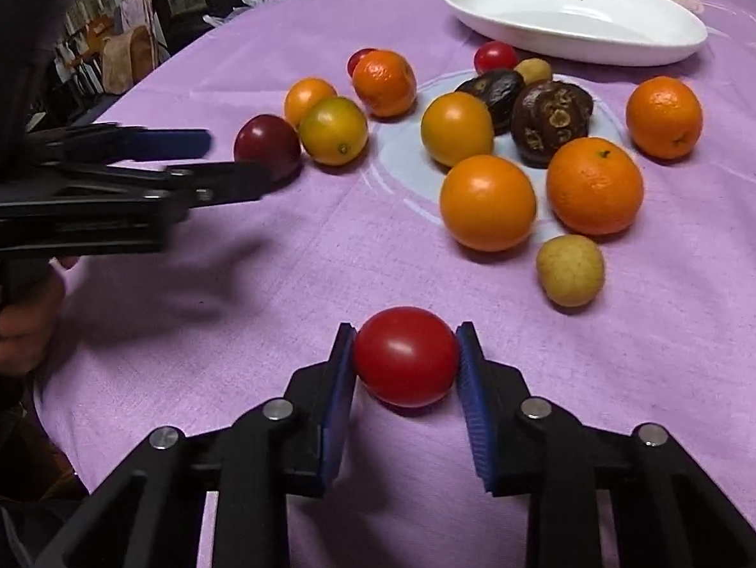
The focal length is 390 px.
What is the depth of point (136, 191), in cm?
10.3
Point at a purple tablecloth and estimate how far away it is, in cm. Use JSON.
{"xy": [733, 329], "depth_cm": 11.0}
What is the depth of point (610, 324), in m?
0.127
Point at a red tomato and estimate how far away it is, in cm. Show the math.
Position in the image: (405, 357)
Edge pixels: (399, 409), (412, 306)
Span in the image = √((412 - 399)² + (409 - 306)²) = 104 px
Actual span ≈ 3.0 cm
Depth = focal length · actual span / span in the image = 390 · 3.0 / 104 = 11.2 cm
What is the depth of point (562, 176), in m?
0.148
